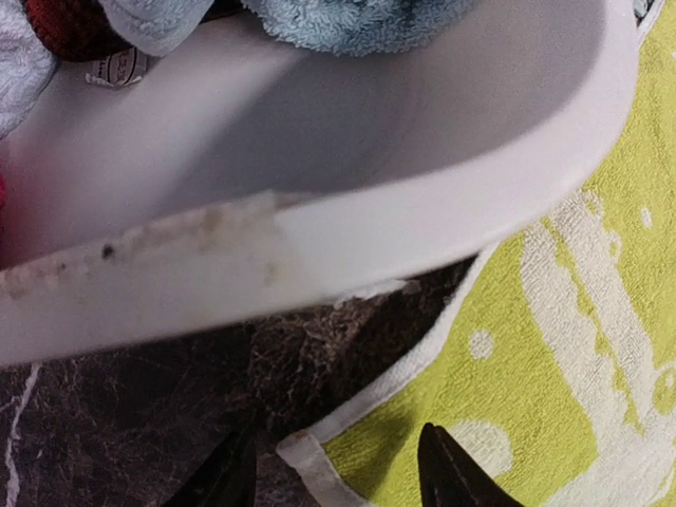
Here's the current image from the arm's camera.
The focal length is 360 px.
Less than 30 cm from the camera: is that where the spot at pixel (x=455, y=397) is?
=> Yep.
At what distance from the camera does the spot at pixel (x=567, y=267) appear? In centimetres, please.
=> 11.6 cm.
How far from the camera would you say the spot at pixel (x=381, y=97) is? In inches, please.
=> 4.3 in.
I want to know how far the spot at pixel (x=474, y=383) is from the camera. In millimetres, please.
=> 112 mm.
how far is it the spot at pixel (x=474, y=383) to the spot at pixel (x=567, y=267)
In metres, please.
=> 0.056 m.
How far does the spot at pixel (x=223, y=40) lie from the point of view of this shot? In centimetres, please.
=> 10.9 cm.
